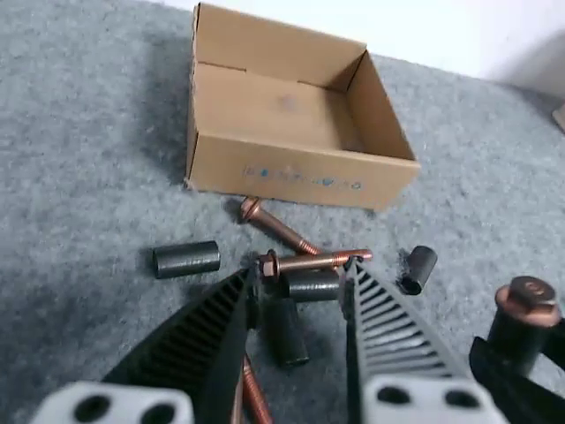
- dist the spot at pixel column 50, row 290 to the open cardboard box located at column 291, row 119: 21.9 centimetres
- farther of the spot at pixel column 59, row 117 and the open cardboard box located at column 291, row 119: the open cardboard box located at column 291, row 119
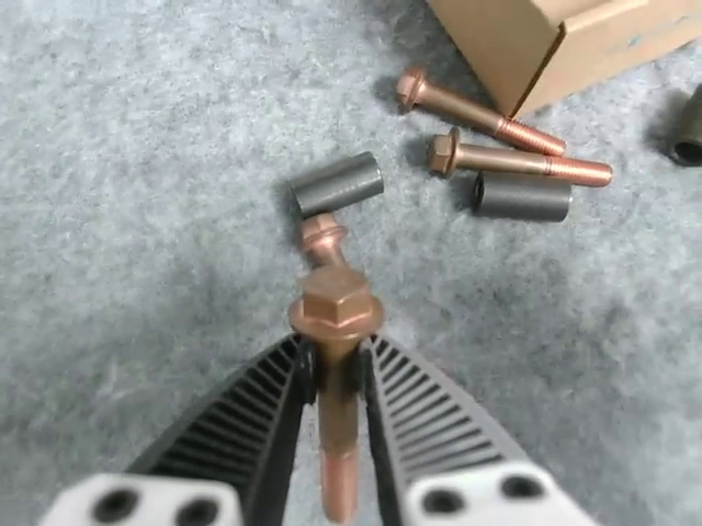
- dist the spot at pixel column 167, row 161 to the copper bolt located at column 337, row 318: 13.6 centimetres
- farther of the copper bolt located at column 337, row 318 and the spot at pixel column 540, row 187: the spot at pixel column 540, row 187
